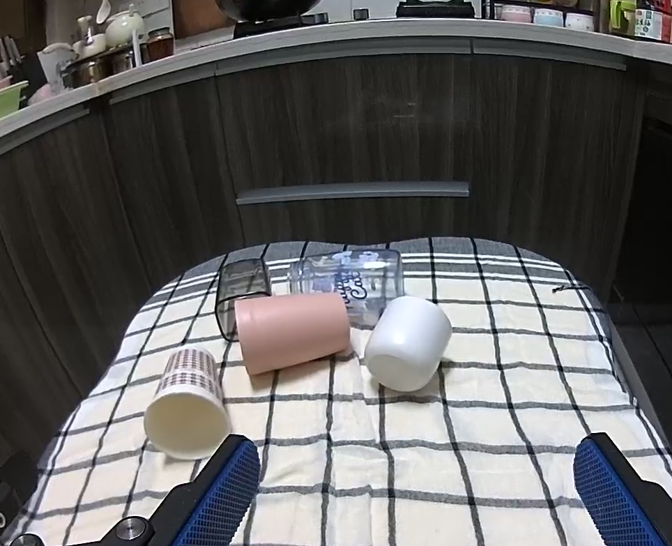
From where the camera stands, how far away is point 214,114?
98.3 cm

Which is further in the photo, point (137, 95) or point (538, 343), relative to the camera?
point (137, 95)

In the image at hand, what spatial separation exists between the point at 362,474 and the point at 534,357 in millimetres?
206

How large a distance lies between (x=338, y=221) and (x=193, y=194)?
0.40m

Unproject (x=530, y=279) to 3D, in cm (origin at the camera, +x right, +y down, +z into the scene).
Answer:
(24.0, 0.5, 49.5)

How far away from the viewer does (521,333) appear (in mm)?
413

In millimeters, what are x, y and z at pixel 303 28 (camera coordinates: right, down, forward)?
(-91, -526, 820)

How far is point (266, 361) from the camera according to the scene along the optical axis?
390mm

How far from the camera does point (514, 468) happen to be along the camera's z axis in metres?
0.28

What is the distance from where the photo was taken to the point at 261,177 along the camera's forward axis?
105.0 cm

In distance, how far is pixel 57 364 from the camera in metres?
0.89

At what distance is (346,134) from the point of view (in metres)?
0.96

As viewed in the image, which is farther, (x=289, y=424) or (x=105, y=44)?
(x=105, y=44)

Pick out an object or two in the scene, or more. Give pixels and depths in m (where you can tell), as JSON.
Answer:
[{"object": "dark clear cup", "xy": [241, 289]}, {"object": "clear printed glass", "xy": [351, 278]}, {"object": "patterned paper cup", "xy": [187, 407], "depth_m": 0.314}, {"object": "pink cup", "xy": [295, 330], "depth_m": 0.392}, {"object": "white cup", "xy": [408, 344], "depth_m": 0.343}, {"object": "cloth", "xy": [410, 505], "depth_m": 0.269}]

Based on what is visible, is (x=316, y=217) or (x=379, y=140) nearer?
(x=379, y=140)

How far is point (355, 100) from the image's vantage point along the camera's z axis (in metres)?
0.91

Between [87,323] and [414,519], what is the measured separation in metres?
1.05

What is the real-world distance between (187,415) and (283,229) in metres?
0.82
